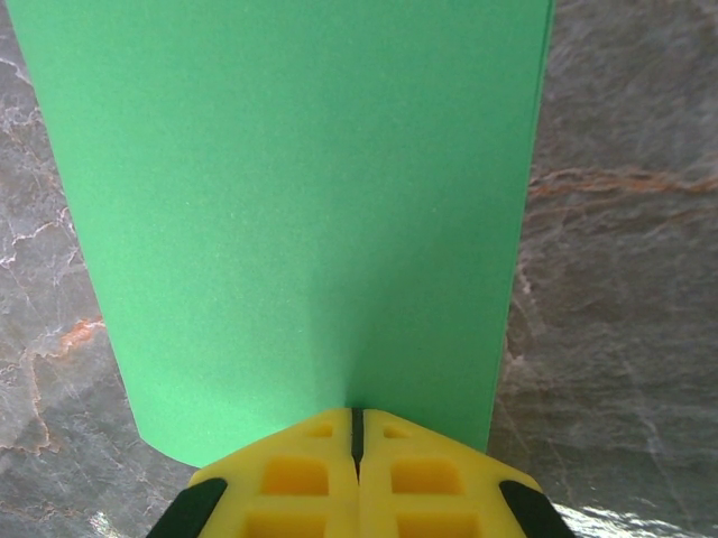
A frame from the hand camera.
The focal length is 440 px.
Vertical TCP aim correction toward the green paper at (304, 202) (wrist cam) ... up
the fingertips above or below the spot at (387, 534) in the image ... above
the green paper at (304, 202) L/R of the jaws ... left
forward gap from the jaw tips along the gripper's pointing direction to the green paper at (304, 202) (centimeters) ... 0.5
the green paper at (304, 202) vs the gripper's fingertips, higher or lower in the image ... higher
